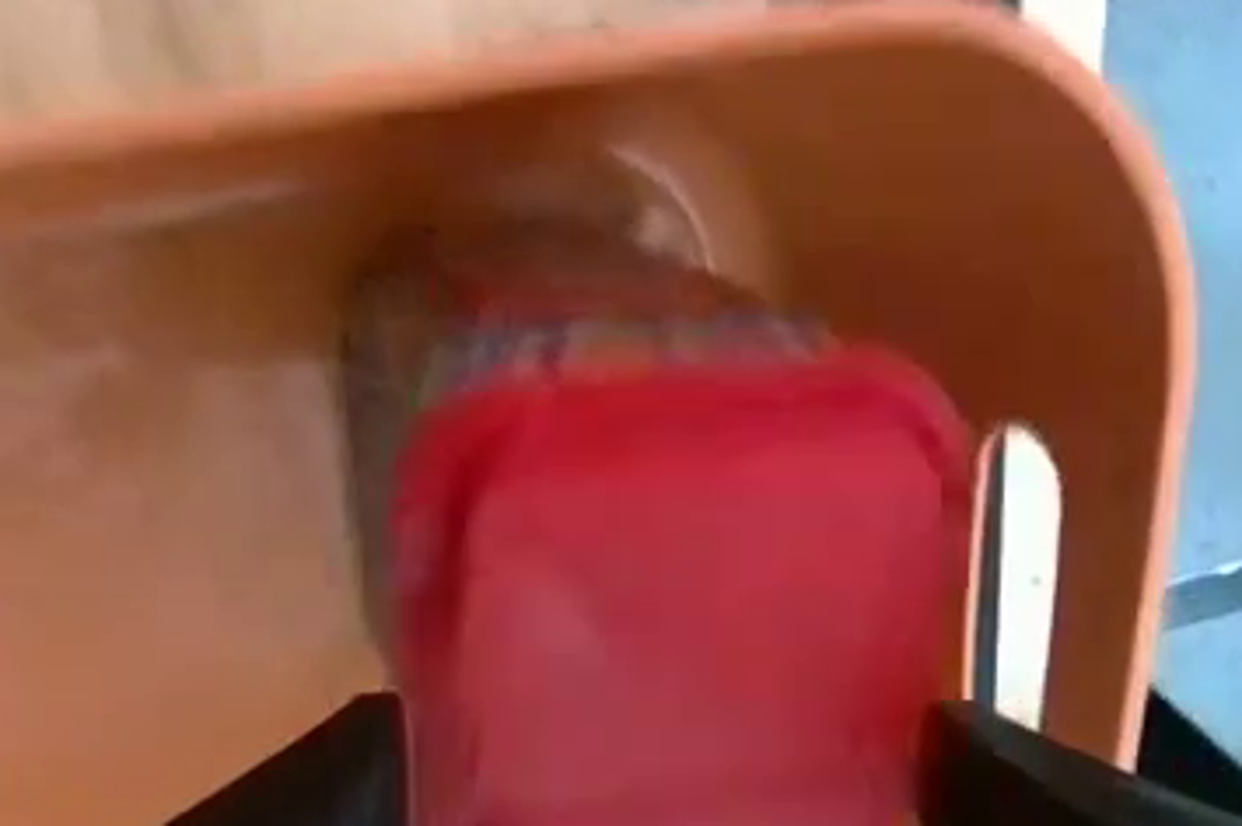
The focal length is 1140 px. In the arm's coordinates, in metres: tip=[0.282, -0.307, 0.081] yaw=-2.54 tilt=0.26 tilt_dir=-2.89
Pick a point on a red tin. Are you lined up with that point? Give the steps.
Red tin: at (659, 670)
Spot straight below the gripper: (676, 744)
Offset right in the image: about -0.005 m
Offset up in the image: about 0.013 m
Image right, in the arm's axes = (cos(yaw), sin(yaw)) = (cos(-2.54), sin(-2.54)) = (-0.824, -0.566)
Image up, in the arm's axes = (-sin(yaw), cos(yaw)) = (0.566, -0.824)
Move = offset right * image right + offset up * image up = -0.005 * (-0.824, -0.566) + 0.013 * (0.566, -0.824) = (0.011, -0.008) m
New position = tip + move = (0.282, -0.307) + (0.011, -0.008) = (0.293, -0.315) m
Distance to move = sqrt(0.011^2 + (-0.008)^2) = 0.014 m
Lined up (within 0.02 m)? 0.014 < 0.02, so yes
